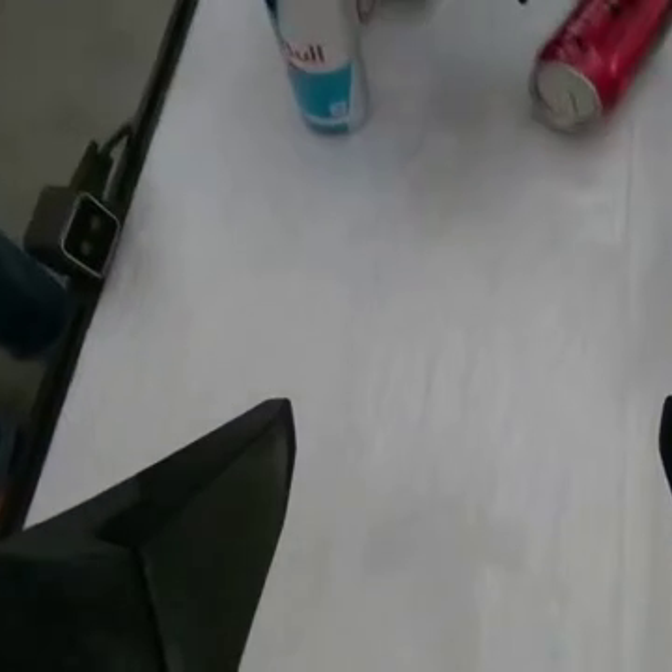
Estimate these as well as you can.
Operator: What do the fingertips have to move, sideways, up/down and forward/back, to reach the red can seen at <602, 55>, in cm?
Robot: right by 10.4 cm, then up by 8.9 cm, then forward by 32.8 cm
